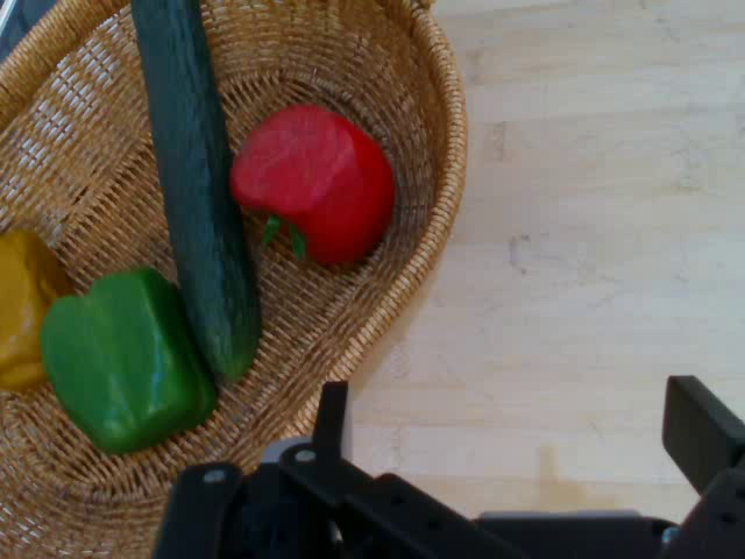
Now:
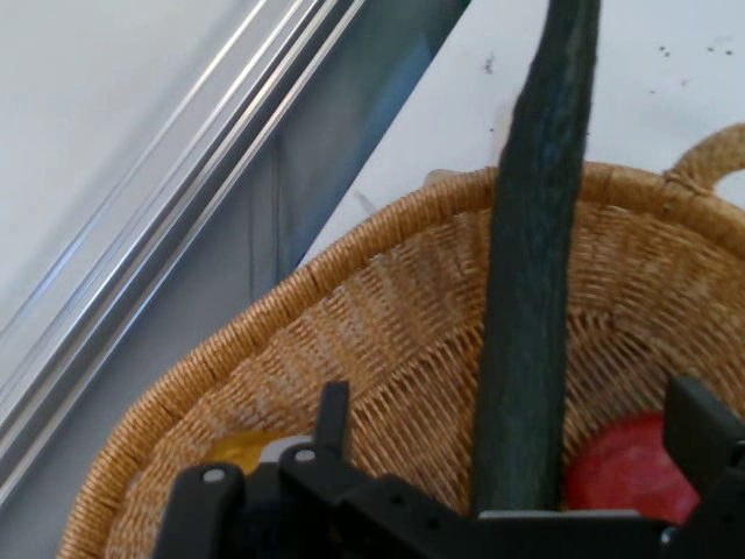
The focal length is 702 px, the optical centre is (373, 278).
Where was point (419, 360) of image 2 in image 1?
[136, 151]
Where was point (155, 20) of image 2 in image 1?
out of view
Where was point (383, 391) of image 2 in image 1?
[111, 185]
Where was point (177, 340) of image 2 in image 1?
out of view
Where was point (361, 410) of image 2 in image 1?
[96, 204]
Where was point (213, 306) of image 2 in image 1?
hidden
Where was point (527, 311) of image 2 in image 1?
[168, 54]
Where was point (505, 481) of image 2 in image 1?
[182, 194]
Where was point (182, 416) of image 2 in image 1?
out of view
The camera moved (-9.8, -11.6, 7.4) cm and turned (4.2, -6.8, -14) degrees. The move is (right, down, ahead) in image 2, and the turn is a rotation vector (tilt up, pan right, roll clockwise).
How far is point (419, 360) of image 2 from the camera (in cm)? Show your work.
In image 1: (136, 151)
Lens distortion: small
With the camera's turn undone = (136, 151) rotated by (-4.2, 6.8, 14) degrees = (257, 165)
Disparity in y = 165 - 360 = -195 px
Pixels from centre = 165 - 278 = -113 px
Depth = (focal length * move down - pixels from centre * move ahead) / disparity = (702 * (-11.6) - (-113) * 7.4) / (-195) = (-8143.2 - (-836.2)) / (-195) = -7307 / (-195) = 37.5 cm
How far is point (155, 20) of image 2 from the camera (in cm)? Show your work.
In image 1: out of view, so can't triangulate
Depth by eye ~ 54.3 cm
